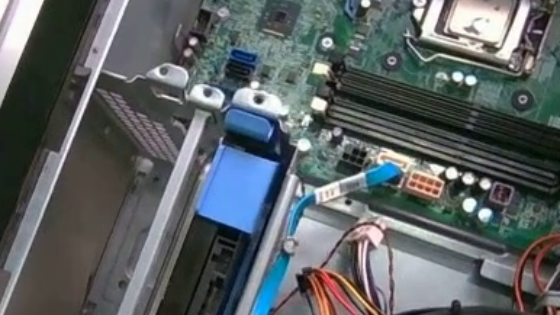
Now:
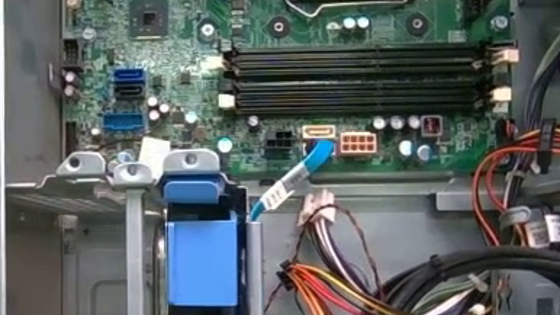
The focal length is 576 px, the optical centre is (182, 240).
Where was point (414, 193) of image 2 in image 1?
[463, 253]
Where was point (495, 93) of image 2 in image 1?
out of view
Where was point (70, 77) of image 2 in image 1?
[193, 41]
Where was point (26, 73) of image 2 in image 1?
[156, 22]
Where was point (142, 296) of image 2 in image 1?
[175, 200]
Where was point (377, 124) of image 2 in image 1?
[450, 174]
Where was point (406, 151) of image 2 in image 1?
[468, 208]
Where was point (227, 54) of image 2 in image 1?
[335, 65]
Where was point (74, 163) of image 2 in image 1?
[163, 71]
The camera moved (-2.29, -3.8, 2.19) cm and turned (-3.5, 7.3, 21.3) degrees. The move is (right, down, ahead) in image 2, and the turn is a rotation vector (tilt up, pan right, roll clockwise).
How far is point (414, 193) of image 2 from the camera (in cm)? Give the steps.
Match in image 1: (463, 253)
Lens distortion: small
With the camera's turn undone = (463, 253) rotated by (3.5, -7.3, -21.3) degrees = (360, 133)
Parallax in y = 133 - 193 = -60 px
Pixels from centre = 133 - 240 = -107 px
Depth = (focal length × move down - pixels from centre × move ahead) / parallax = (576 × (-3.8) - (-107) × 2.19) / (-60) = (-2188.8 - (-234.33)) / (-60) = -1954.47 / (-60) = 32.6 cm
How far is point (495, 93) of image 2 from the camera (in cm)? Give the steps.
Match in image 1: out of view, so can't triangulate
Depth ≈ 29.1 cm
